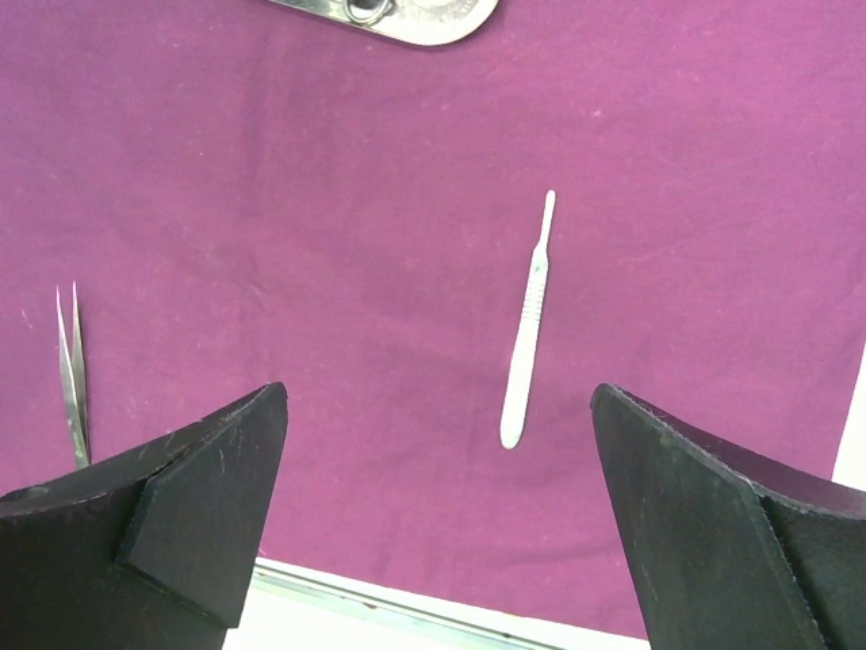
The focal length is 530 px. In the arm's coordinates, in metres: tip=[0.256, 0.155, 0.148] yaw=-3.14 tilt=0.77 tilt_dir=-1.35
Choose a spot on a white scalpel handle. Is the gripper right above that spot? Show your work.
White scalpel handle: pixel (528, 325)
Spot straight below the gripper: (494, 334)
Gap right in the image: about 0.017 m
Gap up in the image: about 0.005 m
Image right, in the arm's axes = (cos(yaw), sin(yaw)) = (cos(-3.14), sin(-3.14)) = (-1.000, -0.002)
Image up, in the arm's axes = (-sin(yaw), cos(yaw)) = (0.002, -1.000)
Move = gap right * image right + gap up * image up = 0.017 * (-1.000, -0.002) + 0.005 * (0.002, -1.000) = (-0.017, -0.005) m
Goal = tip + move = (0.256, 0.155) + (-0.017, -0.005) = (0.239, 0.150) m
Distance to move = sqrt((-0.017)^2 + (-0.005)^2) = 0.018 m
Lined up (within 0.02 m)? 0.018 < 0.02, so yes
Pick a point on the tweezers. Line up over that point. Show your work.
Tweezers: pixel (69, 371)
Spot straight below the gripper: (494, 334)
Gap right in the image: about -0.273 m
Gap up in the image: about -0.033 m
Image right, in the arm's axes = (cos(yaw), sin(yaw)) = (cos(-3.14), sin(-3.14)) = (-1.000, -0.002)
Image up, in the arm's axes = (-sin(yaw), cos(yaw)) = (0.002, -1.000)
Move = gap right * image right + gap up * image up = -0.273 * (-1.000, -0.002) + (-0.033) * (0.002, -1.000) = (0.273, 0.034) m
Goal = tip + move = (0.256, 0.155) + (0.273, 0.034) = (0.529, 0.189) m
Distance to move = sqrt(0.273^2 + 0.034^2) = 0.275 m
Lined up before the move (within 0.02 m)? 0.275 >= 0.02, so no
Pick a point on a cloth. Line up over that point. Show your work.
Cloth: pixel (338, 202)
Spot straight below the gripper: (494, 334)
Gap right in the image: about -0.084 m
Gap up in the image: about 0.069 m
Image right, in the arm's axes = (cos(yaw), sin(yaw)) = (cos(-3.14), sin(-3.14)) = (-1.000, -0.002)
Image up, in the arm's axes = (-sin(yaw), cos(yaw)) = (0.002, -1.000)
Move = gap right * image right + gap up * image up = -0.084 * (-1.000, -0.002) + 0.069 * (0.002, -1.000) = (0.084, -0.069) m
Goal = tip + move = (0.256, 0.155) + (0.084, -0.069) = (0.340, 0.086) m
Distance to move = sqrt(0.084^2 + (-0.069)^2) = 0.109 m
Lined up before the move (within 0.02 m)? 0.109 >= 0.02, so no
